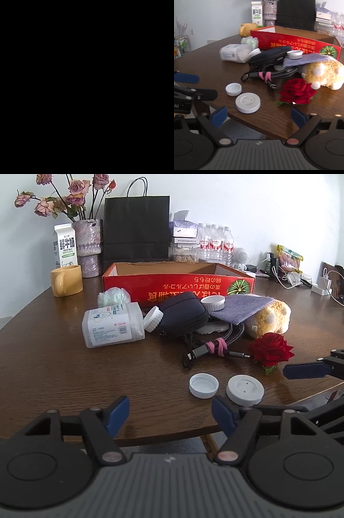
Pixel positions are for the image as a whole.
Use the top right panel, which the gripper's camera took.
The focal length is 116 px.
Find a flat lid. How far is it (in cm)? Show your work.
Location: (248, 103)
Edges: (235, 103), (260, 103)
Apparent size = 260 − 235 = 25 px
Physical size ≈ 4.0 cm
Distance = focal length × physical size ÷ apparent size = 116 × 4.0 ÷ 25 = 18.6 cm
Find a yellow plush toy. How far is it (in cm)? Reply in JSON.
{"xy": [326, 74], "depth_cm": 19.6}
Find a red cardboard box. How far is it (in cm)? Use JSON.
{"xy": [298, 41], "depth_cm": 33.2}
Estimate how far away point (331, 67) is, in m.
0.196
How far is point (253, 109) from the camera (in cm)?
17.0
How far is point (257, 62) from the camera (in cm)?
26.0
